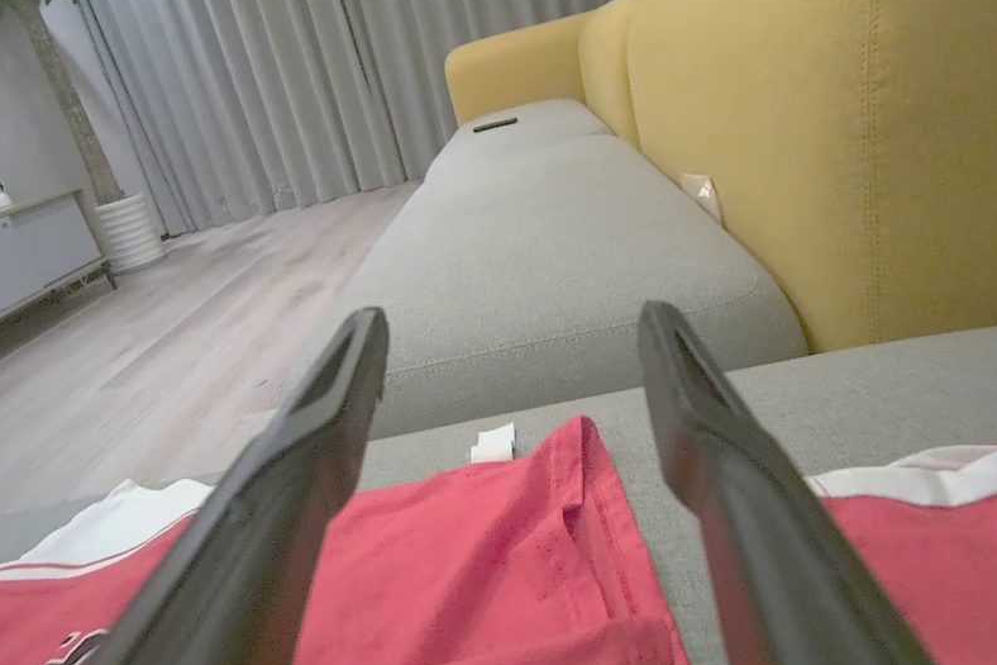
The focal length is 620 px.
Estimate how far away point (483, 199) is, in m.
1.105
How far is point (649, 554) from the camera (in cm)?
28.0
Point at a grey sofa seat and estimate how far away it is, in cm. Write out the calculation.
Position in the image: (547, 233)
Endpoints: (342, 292), (711, 221)
Apparent size = sqrt((711 - 342)^2 + (292 - 221)^2) = 376 px
True size ≈ 50.1 cm
Distance from the camera = focal length * true size / apparent size = 620 * 50.1 / 376 = 82.6 cm
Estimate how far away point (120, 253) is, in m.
3.206
